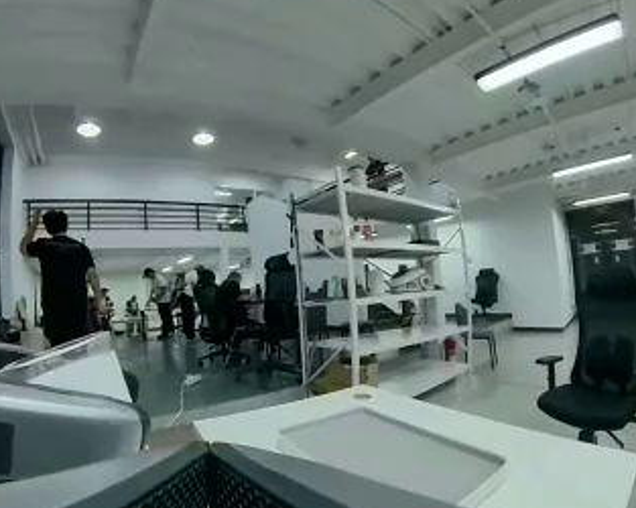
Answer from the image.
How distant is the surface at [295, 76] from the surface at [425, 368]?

2.87 meters

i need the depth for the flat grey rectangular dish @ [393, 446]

0.48 meters

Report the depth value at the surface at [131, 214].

5.99 meters

